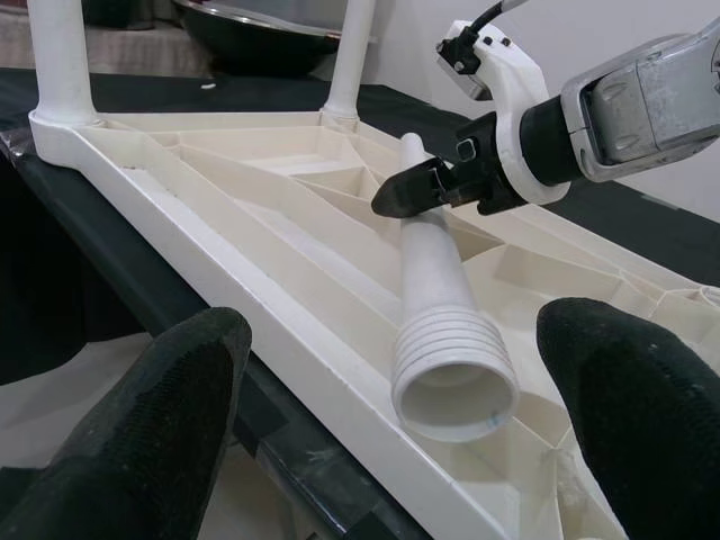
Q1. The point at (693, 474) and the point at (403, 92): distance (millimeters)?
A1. roughly 1025 mm

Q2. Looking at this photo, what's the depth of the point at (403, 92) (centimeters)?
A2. roughly 99.5 cm

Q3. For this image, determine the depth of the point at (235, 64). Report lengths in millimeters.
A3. roughly 883 mm

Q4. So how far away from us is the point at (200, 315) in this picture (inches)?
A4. roughly 3.5 in

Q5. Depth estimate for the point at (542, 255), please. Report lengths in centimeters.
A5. roughly 33.1 cm

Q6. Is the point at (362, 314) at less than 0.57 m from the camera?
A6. yep

